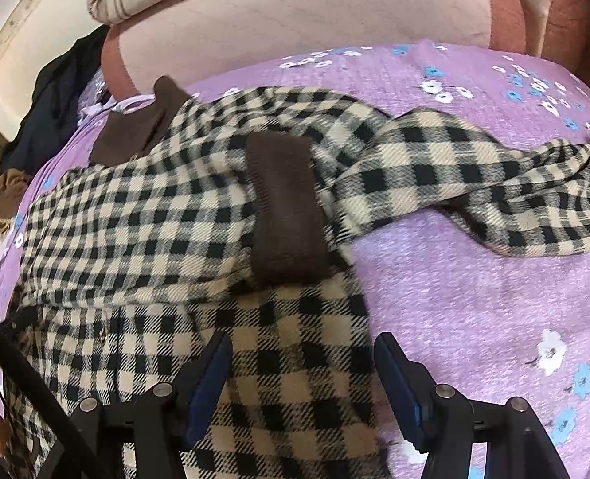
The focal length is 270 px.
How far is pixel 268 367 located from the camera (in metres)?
0.125

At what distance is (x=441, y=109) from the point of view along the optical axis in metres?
0.202

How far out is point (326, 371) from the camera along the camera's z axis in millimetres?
113

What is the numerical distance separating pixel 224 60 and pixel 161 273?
378mm

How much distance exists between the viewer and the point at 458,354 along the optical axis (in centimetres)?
11.5

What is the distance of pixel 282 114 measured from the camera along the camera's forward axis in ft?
0.669

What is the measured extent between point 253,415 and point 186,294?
0.273ft

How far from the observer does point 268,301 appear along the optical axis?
147mm

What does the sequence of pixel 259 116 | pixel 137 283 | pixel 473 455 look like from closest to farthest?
1. pixel 473 455
2. pixel 137 283
3. pixel 259 116

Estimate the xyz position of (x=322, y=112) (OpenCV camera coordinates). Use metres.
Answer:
(0.020, -0.094, 0.185)

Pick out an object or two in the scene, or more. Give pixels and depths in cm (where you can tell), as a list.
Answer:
- pink padded headboard [307,17]
- coat [130,234]: 19.9 cm

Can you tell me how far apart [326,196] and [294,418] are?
0.115 meters

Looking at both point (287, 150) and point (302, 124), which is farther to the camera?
point (302, 124)

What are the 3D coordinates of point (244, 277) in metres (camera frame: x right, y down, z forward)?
(-0.029, 0.022, 0.153)

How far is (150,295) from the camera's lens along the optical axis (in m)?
0.163

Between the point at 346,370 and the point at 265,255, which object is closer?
the point at 346,370

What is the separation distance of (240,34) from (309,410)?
0.472 meters

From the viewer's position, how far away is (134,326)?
0.165 meters
